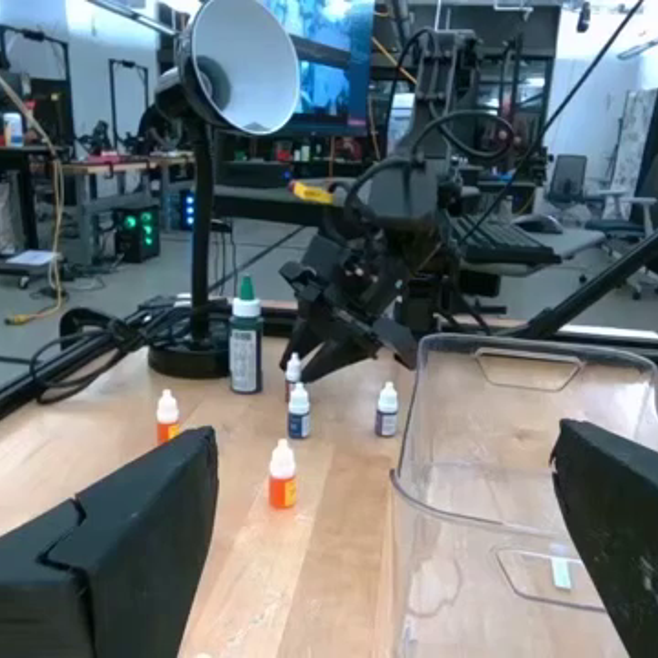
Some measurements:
jaw tip to the tiny orange bottle seen at x=169, y=410 distance: 40 cm
